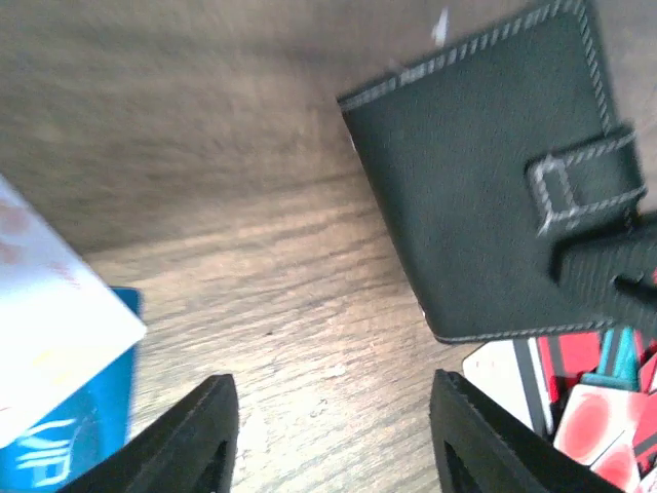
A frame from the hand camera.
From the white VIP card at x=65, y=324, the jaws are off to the right as seen in the photo.
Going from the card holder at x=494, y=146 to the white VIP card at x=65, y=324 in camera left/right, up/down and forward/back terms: 0.133 m to the left, 0.054 m down and 0.007 m forward.
